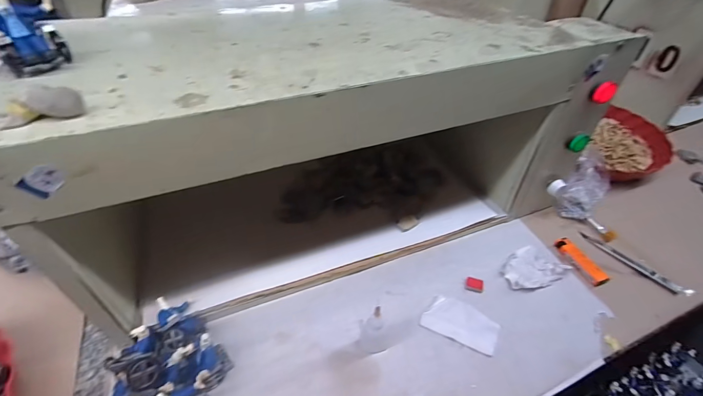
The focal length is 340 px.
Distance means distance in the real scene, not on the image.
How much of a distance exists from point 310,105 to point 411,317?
0.978ft

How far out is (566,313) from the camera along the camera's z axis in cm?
44.7

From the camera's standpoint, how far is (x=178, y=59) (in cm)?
33.5

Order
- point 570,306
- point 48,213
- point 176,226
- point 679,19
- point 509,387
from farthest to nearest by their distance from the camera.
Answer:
point 679,19 → point 176,226 → point 570,306 → point 509,387 → point 48,213

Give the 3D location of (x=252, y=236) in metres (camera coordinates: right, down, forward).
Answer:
(-0.155, 0.060, 0.538)

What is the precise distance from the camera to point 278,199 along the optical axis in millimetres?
561

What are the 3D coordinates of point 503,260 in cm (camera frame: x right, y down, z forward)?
(22.3, 9.1, 50.3)

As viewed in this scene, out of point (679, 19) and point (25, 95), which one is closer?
point (25, 95)

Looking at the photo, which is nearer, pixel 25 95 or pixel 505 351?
pixel 25 95

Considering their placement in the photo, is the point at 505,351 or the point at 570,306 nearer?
the point at 505,351

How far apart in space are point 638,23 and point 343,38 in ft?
2.406

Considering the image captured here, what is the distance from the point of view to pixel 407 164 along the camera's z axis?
0.643m

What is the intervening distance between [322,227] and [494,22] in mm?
369

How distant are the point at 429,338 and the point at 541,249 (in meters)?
0.231

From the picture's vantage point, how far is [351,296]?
466 mm

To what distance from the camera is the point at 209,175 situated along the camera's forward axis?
0.290 meters

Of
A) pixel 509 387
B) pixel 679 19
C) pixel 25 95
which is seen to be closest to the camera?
pixel 25 95

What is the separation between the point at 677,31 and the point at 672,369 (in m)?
0.632

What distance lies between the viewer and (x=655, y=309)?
467 mm

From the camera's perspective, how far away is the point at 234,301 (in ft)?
1.433

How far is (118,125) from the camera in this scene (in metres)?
0.251

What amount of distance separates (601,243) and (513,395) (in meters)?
0.293

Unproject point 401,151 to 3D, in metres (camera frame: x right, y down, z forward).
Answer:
(0.094, -0.088, 0.648)
